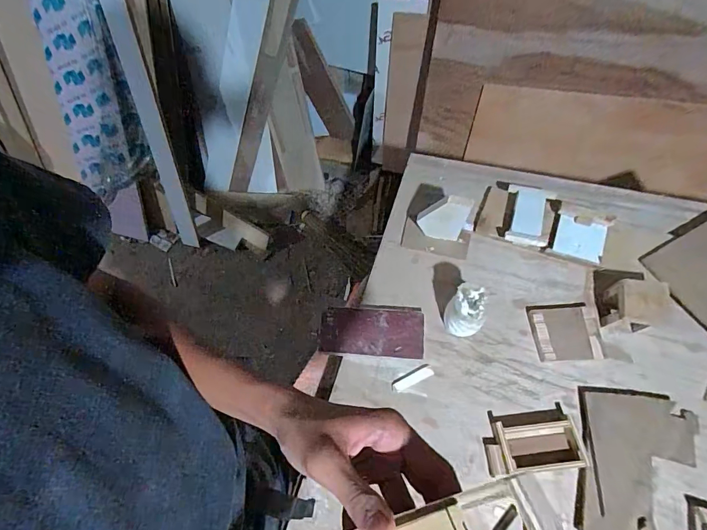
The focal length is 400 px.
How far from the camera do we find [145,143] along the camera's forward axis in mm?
1540

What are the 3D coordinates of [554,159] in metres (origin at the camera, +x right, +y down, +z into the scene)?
(0.631, -0.338, 1.376)

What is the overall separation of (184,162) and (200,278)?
0.633m

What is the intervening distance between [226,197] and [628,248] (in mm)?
1574

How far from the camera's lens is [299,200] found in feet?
5.937

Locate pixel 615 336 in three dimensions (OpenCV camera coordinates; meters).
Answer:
(0.446, 0.123, 0.755)

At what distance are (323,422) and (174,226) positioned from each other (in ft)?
5.529

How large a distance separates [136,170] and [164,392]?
1600 mm

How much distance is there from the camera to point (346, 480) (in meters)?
0.255

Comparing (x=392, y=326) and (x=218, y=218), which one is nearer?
(x=392, y=326)

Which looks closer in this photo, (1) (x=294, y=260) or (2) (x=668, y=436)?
(2) (x=668, y=436)

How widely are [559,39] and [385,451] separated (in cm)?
118.7

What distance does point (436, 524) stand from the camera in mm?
229

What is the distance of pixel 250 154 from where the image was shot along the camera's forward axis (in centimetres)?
184.0

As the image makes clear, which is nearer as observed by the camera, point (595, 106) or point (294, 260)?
point (595, 106)

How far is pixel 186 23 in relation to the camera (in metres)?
1.594

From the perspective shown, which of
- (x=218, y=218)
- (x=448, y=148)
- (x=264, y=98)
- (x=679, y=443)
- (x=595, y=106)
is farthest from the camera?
(x=218, y=218)

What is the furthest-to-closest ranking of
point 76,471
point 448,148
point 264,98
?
1. point 264,98
2. point 448,148
3. point 76,471

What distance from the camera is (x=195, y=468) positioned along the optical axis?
0.321 meters

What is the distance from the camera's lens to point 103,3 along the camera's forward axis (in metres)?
1.275

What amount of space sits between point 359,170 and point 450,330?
1251mm

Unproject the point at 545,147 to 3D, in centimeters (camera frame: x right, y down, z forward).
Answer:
(59.7, -37.1, 135.6)

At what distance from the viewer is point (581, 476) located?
26.39 inches
